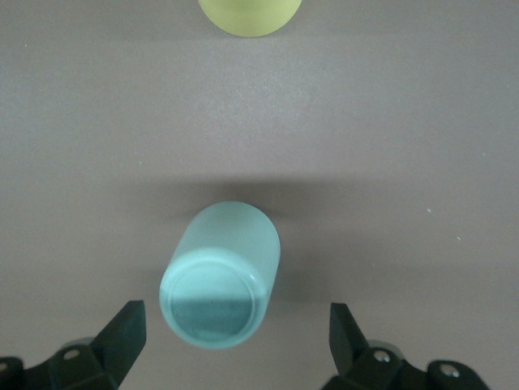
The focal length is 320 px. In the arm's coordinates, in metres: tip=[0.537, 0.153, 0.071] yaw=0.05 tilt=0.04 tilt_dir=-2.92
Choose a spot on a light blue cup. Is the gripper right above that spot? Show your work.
Light blue cup: pixel (216, 283)
Spot straight below the gripper: (240, 310)
Offset right in the image ≈ -0.010 m
Offset up in the image ≈ 0.018 m
Image right, in the arm's axes = (cos(yaw), sin(yaw)) = (cos(0.05), sin(0.05)) = (0.999, 0.050)
Image up, in the arm's axes = (-sin(yaw), cos(yaw)) = (-0.050, 0.999)
Move = offset right × image right + offset up × image up = -0.010 × (0.999, 0.050) + 0.018 × (-0.050, 0.999) = (-0.011, 0.017) m
Target = tip + move = (0.537, 0.153) + (-0.011, 0.017) = (0.526, 0.170) m
Distance to move = √((-0.011)² + 0.017²) = 0.02025 m
Lined up (within 0.02 m)? 0.02025 ≥ 0.02, so no
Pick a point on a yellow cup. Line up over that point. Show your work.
Yellow cup: pixel (244, 18)
Spot straight below the gripper: (240, 310)
Offset right in the image ≈ 0.001 m
Offset up in the image ≈ 0.165 m
Image right, in the arm's axes = (cos(yaw), sin(yaw)) = (cos(0.05), sin(0.05)) = (0.999, 0.050)
Image up, in the arm's axes = (-sin(yaw), cos(yaw)) = (-0.050, 0.999)
Move = offset right × image right + offset up × image up = 0.001 × (0.999, 0.050) + 0.165 × (-0.050, 0.999) = (-0.007, 0.165) m
Target = tip + move = (0.537, 0.153) + (-0.007, 0.165) = (0.530, 0.318) m
Distance to move = √((-0.007)² + 0.165²) = 0.165 m
Already lined up (within 0.02 m)? 0.165 ≥ 0.02, so no
